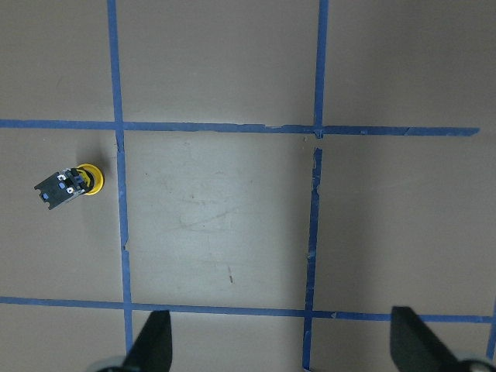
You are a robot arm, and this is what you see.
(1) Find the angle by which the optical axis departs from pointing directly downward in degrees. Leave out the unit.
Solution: 12
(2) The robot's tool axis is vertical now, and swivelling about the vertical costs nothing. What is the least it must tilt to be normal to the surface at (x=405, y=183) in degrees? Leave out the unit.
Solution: 0
